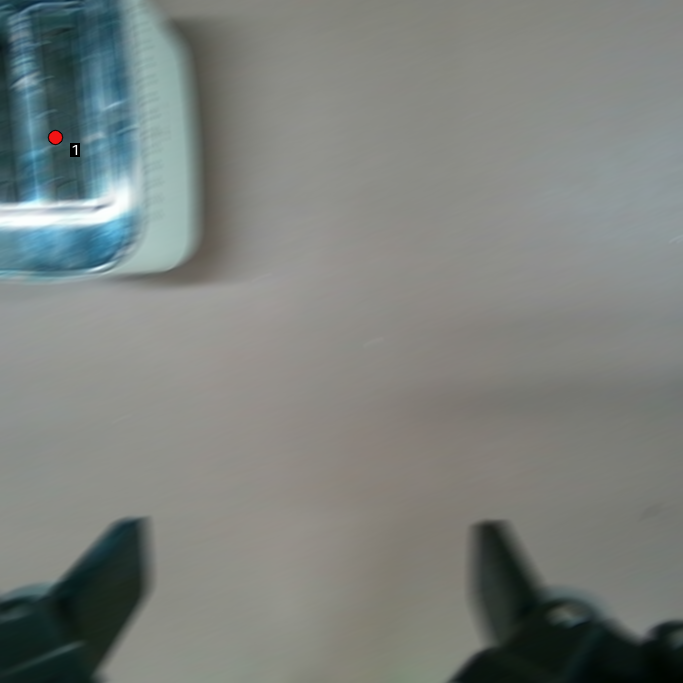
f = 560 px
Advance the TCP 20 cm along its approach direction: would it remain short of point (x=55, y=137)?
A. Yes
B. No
A.
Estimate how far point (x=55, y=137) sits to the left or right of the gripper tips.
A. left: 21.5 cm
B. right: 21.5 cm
A.
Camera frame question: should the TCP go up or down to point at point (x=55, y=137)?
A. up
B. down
A.
